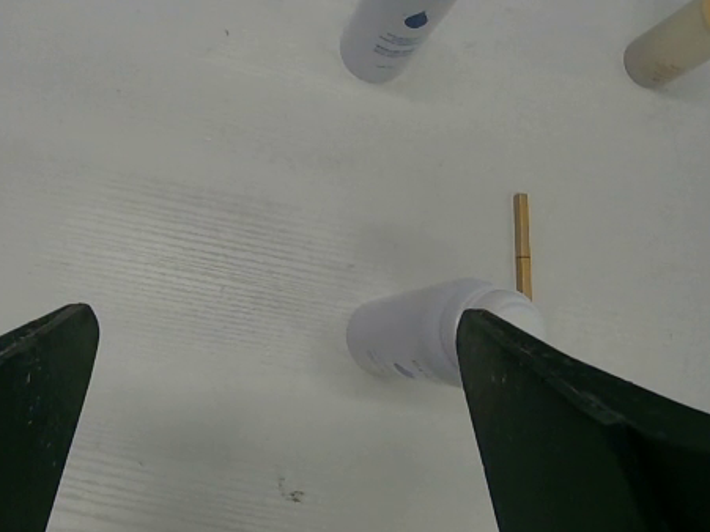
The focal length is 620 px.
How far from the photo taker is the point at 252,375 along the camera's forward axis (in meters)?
0.336

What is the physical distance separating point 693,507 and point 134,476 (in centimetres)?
30.0

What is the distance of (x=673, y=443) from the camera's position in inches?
2.83

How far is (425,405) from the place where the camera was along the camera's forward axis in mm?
358

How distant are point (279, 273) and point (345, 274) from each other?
0.038 metres

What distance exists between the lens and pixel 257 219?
1.144ft

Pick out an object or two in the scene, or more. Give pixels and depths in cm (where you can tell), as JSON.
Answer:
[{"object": "loose pencil", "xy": [525, 244], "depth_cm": 38.5}, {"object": "glass bottle", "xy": [699, 19]}]

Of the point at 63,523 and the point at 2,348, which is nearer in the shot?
the point at 2,348

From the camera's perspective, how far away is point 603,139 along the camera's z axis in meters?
0.414

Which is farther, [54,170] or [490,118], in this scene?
[490,118]

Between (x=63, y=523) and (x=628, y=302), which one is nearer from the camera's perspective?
(x=63, y=523)

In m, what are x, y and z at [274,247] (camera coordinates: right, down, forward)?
(-0.046, -0.010, 0.349)

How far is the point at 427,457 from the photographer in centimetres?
35.4

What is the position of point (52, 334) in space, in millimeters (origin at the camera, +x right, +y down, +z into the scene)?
(-60, 14, 118)

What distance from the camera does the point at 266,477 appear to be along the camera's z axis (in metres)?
0.330

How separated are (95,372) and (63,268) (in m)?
0.058

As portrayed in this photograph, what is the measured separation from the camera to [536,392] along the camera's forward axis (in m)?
0.107

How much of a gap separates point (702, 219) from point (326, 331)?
264mm
